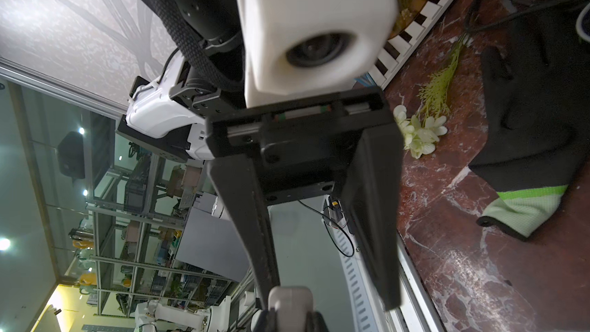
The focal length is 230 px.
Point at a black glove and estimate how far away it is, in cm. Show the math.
Position in the image: (546, 89)
Edge pixels: (513, 236), (559, 12)
Apparent size = √((559 - 513)² + (236 - 12)²) = 229 px
Physical size ≈ 22.9 cm
Depth = focal length · physical size / apparent size = 230 · 22.9 / 229 = 23.0 cm
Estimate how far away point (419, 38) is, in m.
0.426
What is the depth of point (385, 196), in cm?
11.0
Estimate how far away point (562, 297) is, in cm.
20.2
